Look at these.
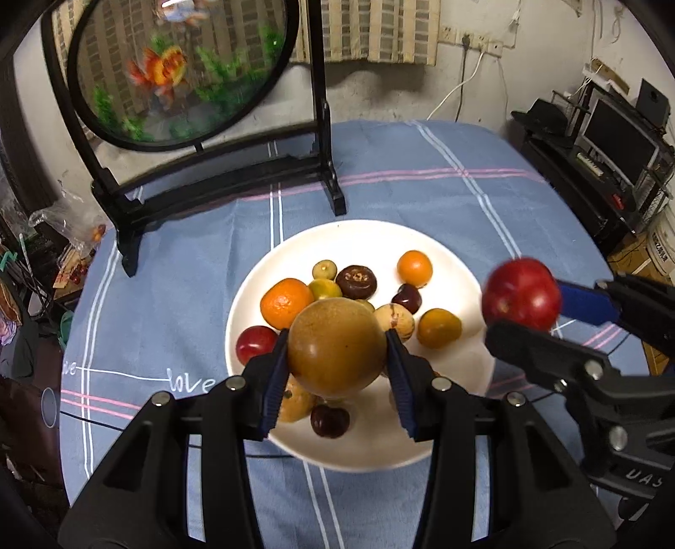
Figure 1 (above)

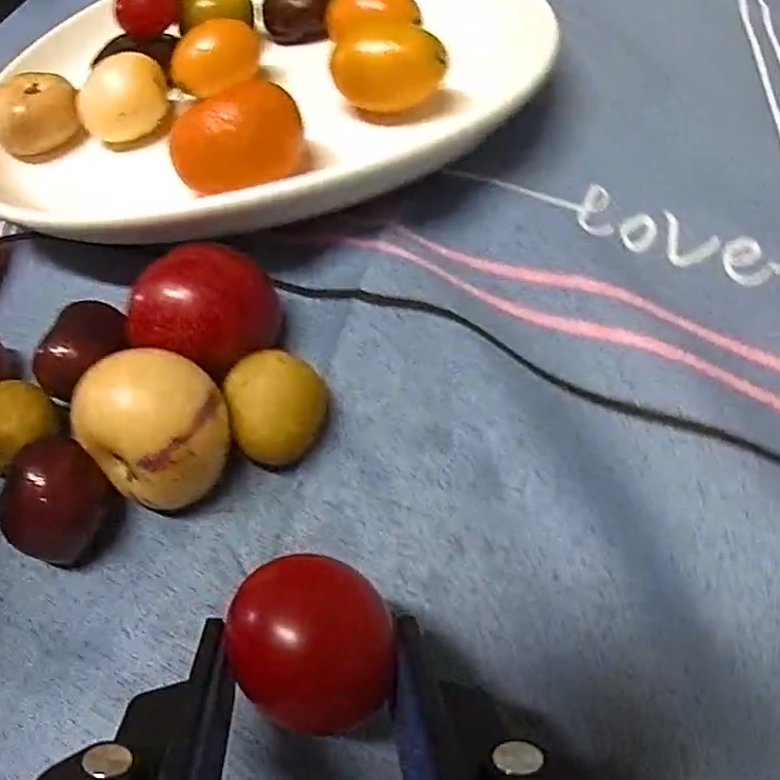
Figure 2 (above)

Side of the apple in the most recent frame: left.
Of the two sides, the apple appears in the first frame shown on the right.
